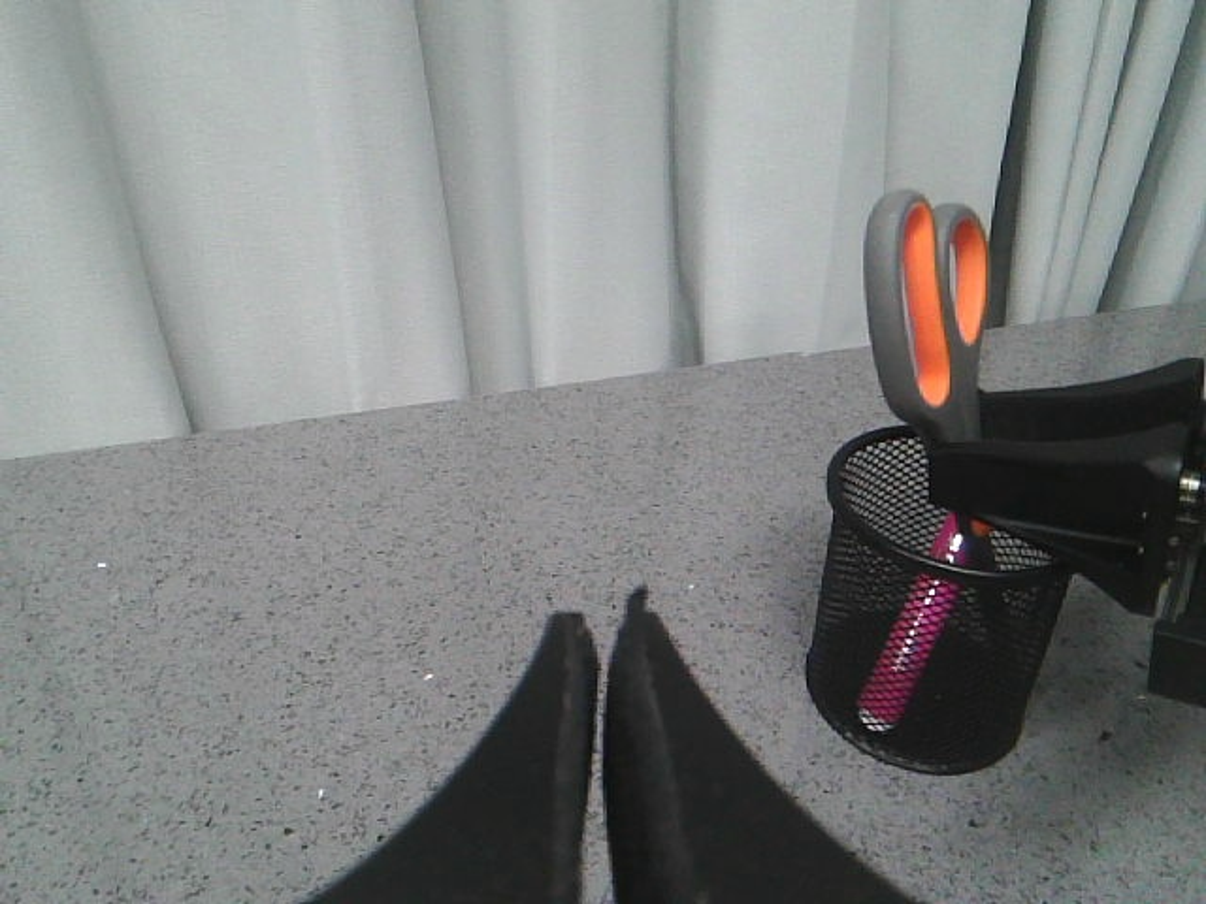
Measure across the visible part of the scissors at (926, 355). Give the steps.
Real span: about 7.2 cm
Edge pixels: (926, 200), (926, 439)
Apparent span = 439 - 200 = 239 px
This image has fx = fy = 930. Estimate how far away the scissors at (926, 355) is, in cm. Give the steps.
Depth = focal length * real span / apparent span = 930 * 7.2 / 239 = 28.0 cm
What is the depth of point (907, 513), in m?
0.35
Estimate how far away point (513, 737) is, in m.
0.08
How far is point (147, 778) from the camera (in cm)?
33.2
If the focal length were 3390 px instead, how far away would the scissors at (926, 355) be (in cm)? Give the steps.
Depth = focal length * real span / apparent span = 3390 * 7.2 / 239 = 102.1 cm
